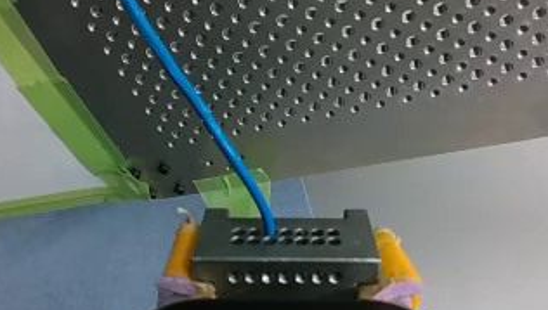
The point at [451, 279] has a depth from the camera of 797 millimeters.
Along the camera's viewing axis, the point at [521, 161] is 795 millimeters out.
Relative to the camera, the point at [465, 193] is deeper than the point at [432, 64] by 436 millimeters.
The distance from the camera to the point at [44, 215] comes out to 643 millimeters.
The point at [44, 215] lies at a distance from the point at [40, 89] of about 278 millimeters.
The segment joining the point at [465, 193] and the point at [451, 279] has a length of 135 millimeters.
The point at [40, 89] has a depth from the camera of 416 millimeters.
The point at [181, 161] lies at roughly 468 millimeters from the camera.
